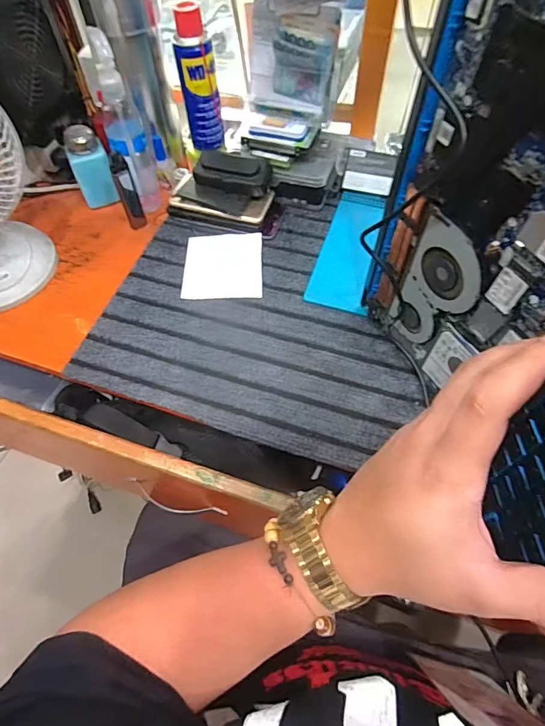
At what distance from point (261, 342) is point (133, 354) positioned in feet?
0.49

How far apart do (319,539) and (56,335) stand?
0.41 meters

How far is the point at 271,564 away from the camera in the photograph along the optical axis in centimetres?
27.1

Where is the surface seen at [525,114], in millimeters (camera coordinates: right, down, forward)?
(143, -141, 241)

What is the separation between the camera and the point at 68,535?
1.12 m

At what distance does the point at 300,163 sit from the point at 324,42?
14.3 cm

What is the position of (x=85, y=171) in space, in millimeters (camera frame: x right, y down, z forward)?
(-266, -271, 585)

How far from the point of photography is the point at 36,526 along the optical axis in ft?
3.71

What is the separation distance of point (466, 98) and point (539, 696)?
576mm

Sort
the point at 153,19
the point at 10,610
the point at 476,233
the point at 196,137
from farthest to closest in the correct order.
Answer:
the point at 10,610 > the point at 196,137 > the point at 153,19 > the point at 476,233

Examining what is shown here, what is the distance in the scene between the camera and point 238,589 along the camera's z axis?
273 mm

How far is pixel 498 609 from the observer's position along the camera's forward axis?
21.2 centimetres

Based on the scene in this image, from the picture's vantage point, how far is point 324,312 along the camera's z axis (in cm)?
51.8

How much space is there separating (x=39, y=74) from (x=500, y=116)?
0.60 meters

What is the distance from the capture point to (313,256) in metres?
0.57

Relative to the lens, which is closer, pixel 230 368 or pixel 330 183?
pixel 230 368

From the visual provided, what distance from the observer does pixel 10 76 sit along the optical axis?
1.705 feet

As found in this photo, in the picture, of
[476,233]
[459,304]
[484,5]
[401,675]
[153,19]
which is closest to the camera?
[484,5]

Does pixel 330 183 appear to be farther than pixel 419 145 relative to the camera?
Yes

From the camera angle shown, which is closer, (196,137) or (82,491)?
(196,137)

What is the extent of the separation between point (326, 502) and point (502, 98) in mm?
269

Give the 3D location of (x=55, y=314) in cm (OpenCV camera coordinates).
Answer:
(-27.5, -6.2, 52.5)

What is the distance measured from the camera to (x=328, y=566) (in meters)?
0.26
